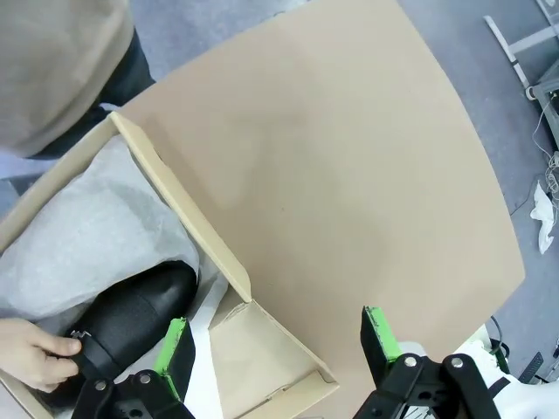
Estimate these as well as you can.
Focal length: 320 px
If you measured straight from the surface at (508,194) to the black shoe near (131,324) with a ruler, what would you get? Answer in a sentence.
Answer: I'd say 1.847 meters.
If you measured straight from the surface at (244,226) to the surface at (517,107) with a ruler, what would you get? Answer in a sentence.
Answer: I'd say 1.910 meters.
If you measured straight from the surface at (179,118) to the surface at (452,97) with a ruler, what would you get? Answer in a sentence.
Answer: I'd say 0.404 meters.
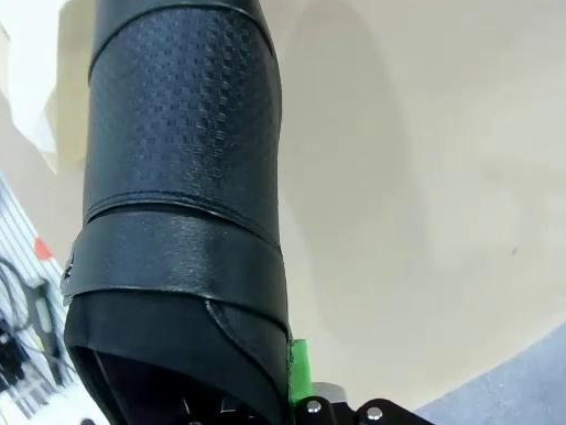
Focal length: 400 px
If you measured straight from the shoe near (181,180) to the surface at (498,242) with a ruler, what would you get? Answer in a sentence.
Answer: I'd say 0.265 meters.
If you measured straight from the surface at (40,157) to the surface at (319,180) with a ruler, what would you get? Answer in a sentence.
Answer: I'd say 0.342 meters.
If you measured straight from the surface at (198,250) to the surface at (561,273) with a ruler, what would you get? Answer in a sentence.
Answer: I'd say 0.301 meters.
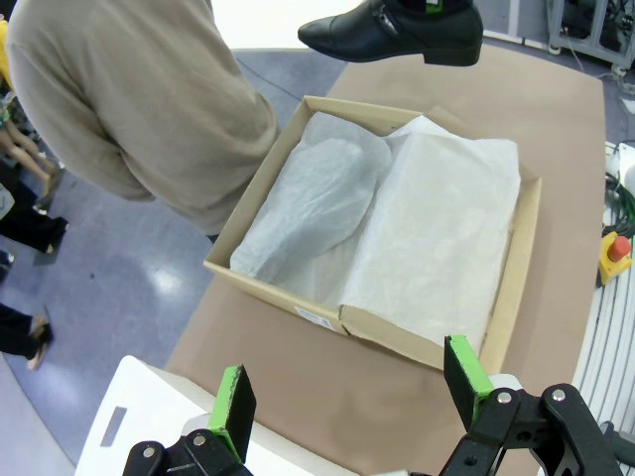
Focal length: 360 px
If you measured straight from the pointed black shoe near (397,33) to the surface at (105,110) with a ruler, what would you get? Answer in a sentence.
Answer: I'd say 0.440 meters.
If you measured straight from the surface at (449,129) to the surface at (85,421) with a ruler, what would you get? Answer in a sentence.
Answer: I'd say 2.262 meters.
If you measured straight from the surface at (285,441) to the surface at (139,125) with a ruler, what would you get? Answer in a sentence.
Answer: I'd say 0.525 meters.
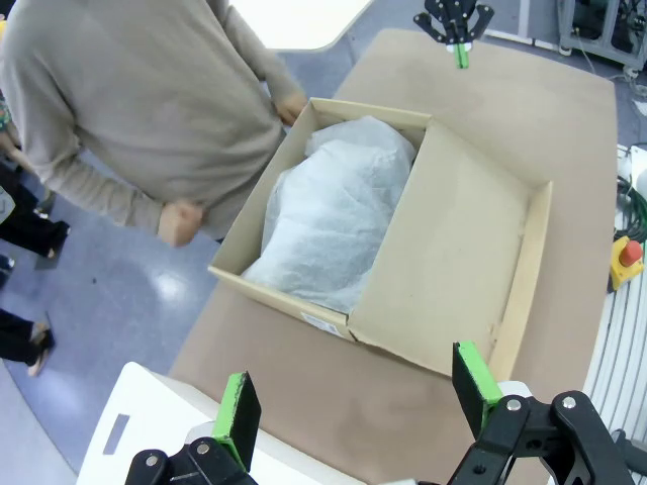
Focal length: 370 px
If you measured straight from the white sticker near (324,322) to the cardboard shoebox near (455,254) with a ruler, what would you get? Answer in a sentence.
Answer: I'd say 0.195 meters.
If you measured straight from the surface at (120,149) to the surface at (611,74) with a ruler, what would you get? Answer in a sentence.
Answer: I'd say 2.525 meters.
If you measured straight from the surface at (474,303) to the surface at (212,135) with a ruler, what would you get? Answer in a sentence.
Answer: I'd say 0.515 meters.
